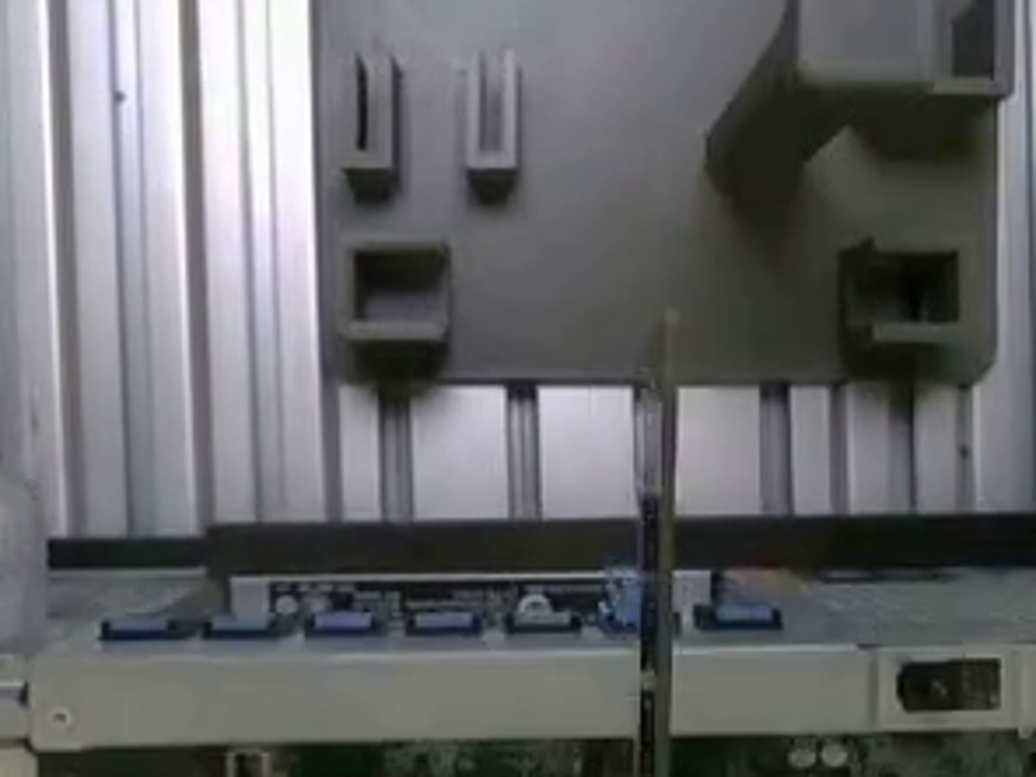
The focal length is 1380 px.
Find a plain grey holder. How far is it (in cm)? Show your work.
Position in the image: (670, 8)
Opposite edges: (316, 15), (1013, 15)
Size in the image = 1013 - 316 = 697 px
True size ≈ 20.3 cm
Depth = focal length × true size / size in the image = 1380 × 20.3 / 697 = 40.2 cm
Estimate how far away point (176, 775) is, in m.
0.369
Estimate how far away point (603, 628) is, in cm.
28.3
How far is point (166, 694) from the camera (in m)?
0.255
